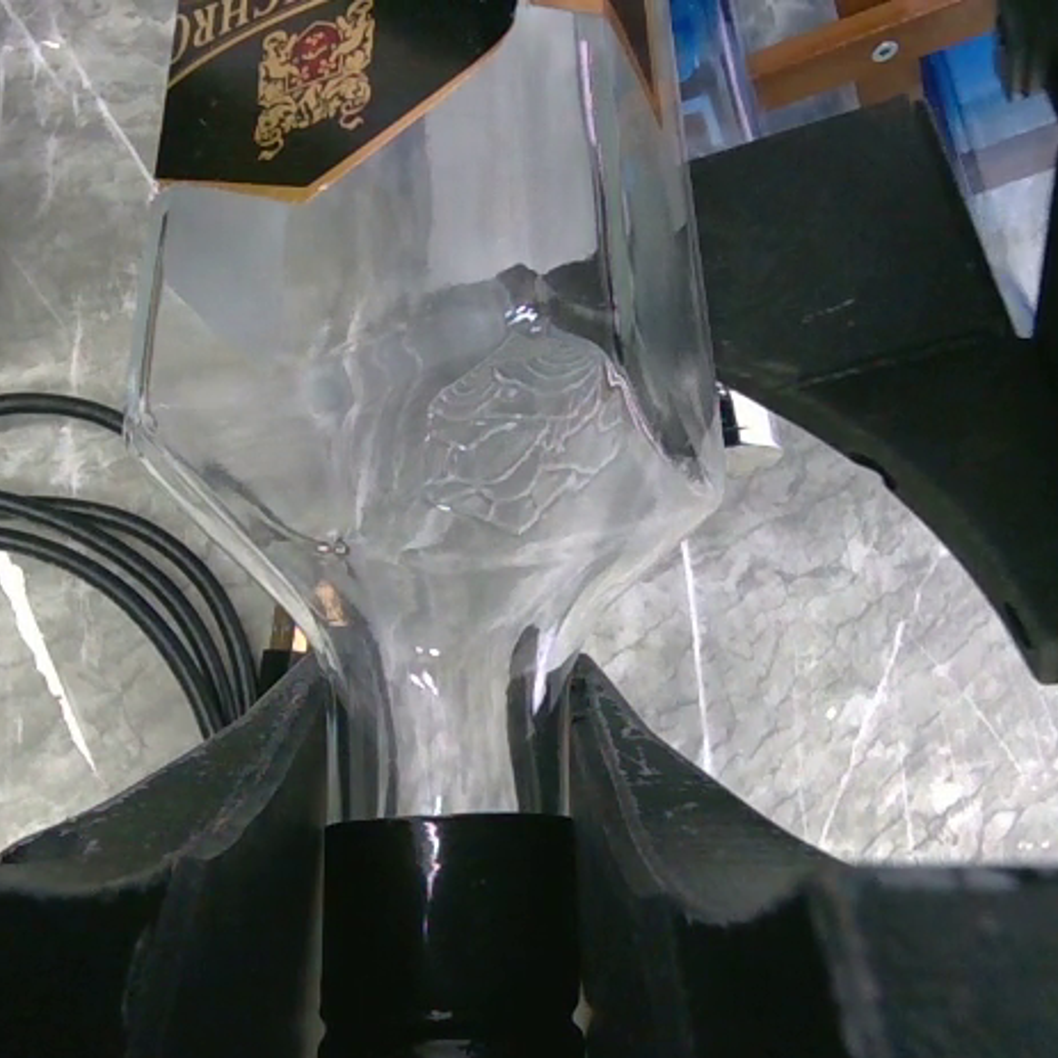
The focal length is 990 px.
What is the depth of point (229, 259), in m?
0.114
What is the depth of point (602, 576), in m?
0.120
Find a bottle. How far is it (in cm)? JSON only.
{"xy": [423, 401], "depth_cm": 11.1}
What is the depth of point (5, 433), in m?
0.258
